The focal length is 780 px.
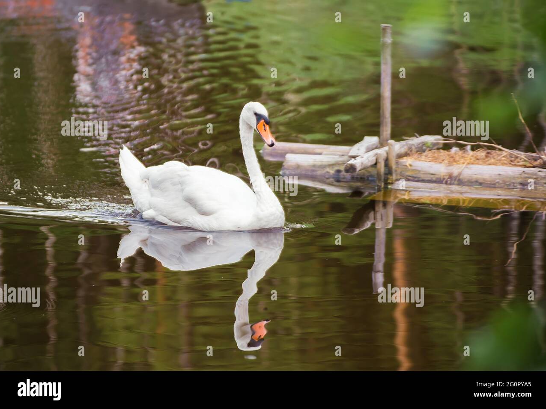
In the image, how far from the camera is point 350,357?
5.27 metres

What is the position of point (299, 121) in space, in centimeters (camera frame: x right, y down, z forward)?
(50, -156, 1448)

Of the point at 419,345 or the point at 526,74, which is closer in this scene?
the point at 526,74

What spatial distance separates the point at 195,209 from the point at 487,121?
7.28m

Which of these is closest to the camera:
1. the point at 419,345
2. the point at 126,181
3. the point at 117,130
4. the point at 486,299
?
the point at 419,345

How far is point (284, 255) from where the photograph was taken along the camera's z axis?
7844 mm

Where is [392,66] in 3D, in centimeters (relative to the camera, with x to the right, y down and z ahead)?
(287, -333, 1862)

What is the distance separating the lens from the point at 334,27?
4.64ft

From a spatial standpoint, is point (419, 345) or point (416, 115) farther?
point (416, 115)

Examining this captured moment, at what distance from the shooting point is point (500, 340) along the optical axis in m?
1.19

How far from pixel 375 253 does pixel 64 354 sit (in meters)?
3.55

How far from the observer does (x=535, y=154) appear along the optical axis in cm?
1000

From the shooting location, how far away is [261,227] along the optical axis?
8.42 metres

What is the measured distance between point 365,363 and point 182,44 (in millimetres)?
17343

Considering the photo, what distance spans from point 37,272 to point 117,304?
4.55 ft

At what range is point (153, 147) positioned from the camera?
12894 mm

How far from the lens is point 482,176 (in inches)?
402

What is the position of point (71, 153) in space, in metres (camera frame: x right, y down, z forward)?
(-3.20, -0.81, 12.34)

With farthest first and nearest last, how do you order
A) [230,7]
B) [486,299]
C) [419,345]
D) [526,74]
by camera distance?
[230,7], [486,299], [419,345], [526,74]

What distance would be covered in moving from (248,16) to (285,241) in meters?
20.0

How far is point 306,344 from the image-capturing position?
5523 millimetres

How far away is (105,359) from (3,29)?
19.7 m
